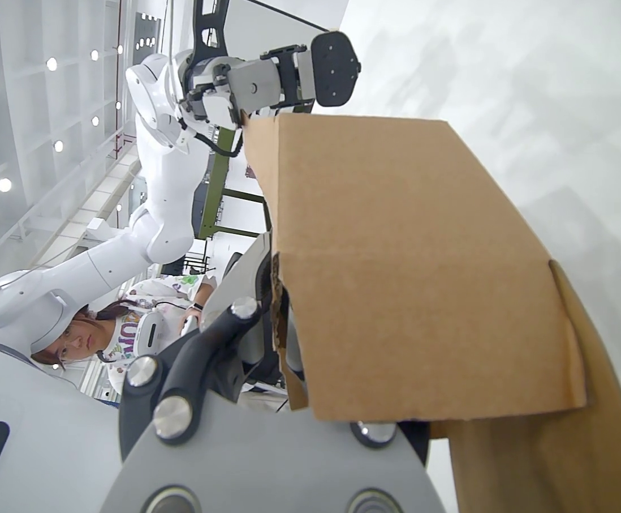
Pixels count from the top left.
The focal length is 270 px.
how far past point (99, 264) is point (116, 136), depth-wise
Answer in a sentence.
My estimate is 16.2 ft.

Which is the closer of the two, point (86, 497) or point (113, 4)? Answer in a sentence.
Point (86, 497) is closer to the camera.

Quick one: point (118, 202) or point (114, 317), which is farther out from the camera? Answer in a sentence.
Point (118, 202) is more distant.

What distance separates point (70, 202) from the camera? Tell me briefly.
15.6 ft or so.

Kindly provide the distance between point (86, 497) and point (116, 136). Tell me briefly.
roughly 23.7 ft

